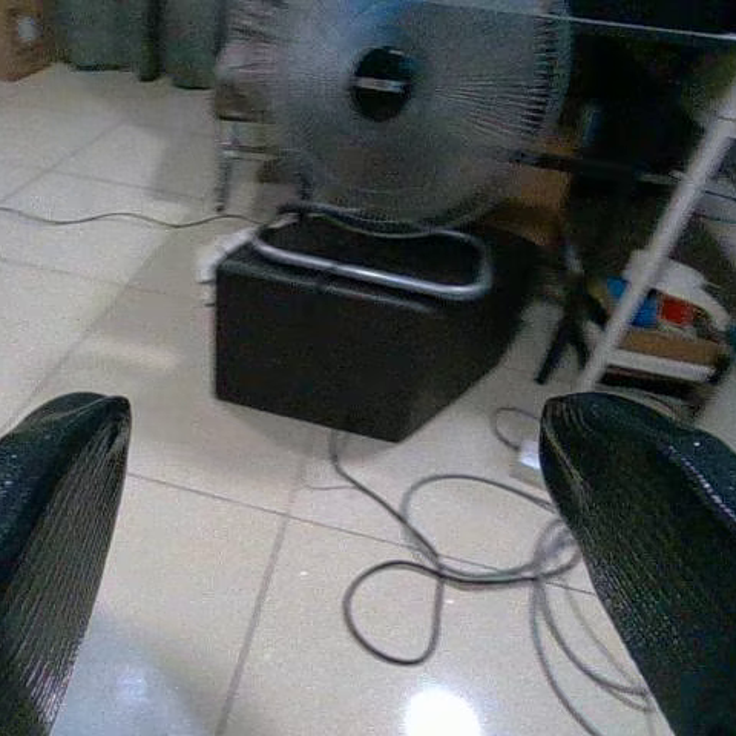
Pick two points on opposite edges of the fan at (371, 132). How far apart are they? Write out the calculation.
Physical size ≈ 37.3 cm
Edges: (276, 121), (528, 152)
Apparent size = sqrt((528 - 276)^2 + (152 - 121)^2) = 254 px
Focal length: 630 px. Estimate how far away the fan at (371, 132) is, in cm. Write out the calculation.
Depth = focal length * physical size / apparent size = 630 * 37.3 / 254 = 92.5 cm
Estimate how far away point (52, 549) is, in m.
0.070
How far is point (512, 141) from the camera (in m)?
0.844
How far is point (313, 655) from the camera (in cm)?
85.0
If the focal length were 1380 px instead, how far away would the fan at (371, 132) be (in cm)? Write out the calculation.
Depth = focal length * physical size / apparent size = 1380 * 37.3 / 254 = 202.7 cm
